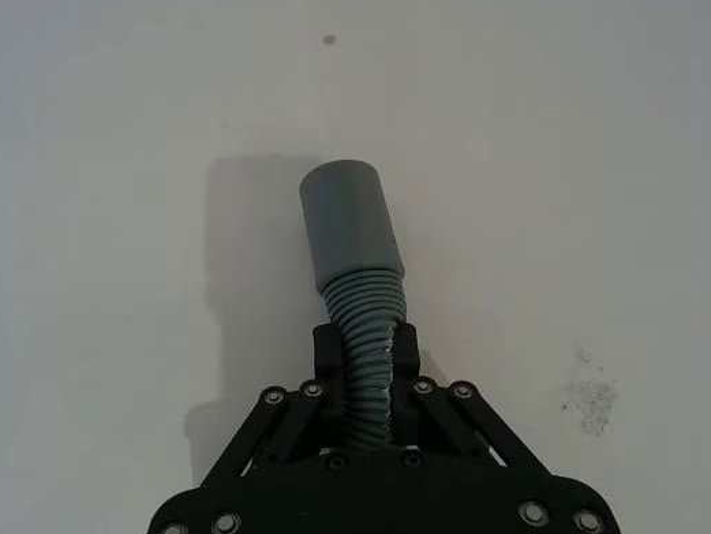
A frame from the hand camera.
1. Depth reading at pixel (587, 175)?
20.8 cm.
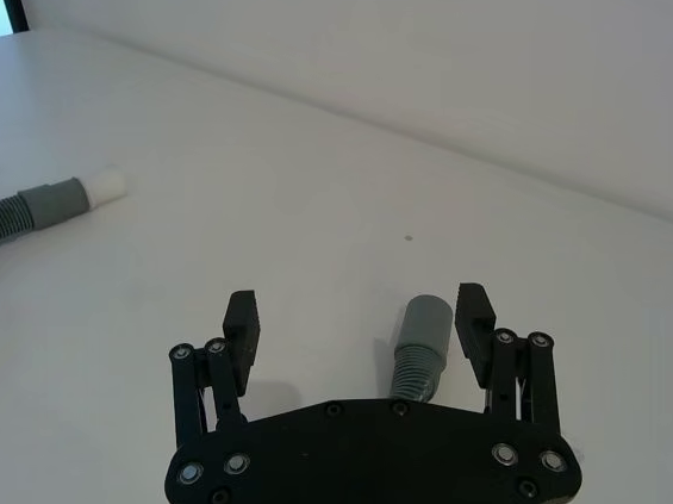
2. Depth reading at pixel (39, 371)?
24.7 cm.
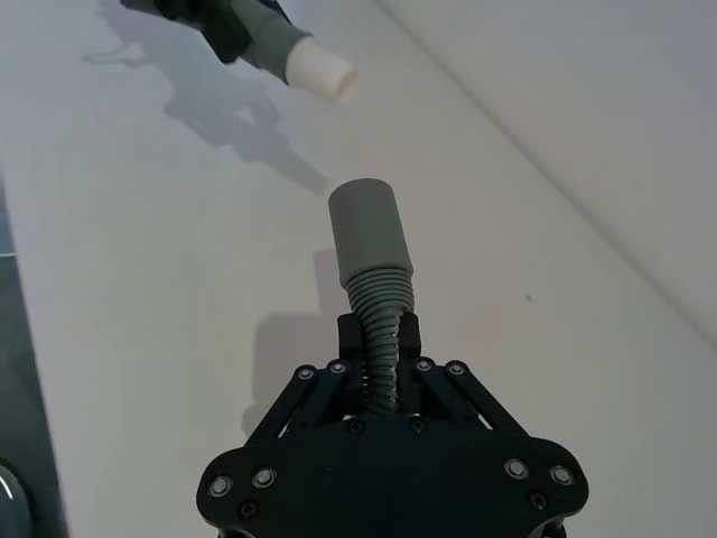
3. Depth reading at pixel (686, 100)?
36.7 cm.
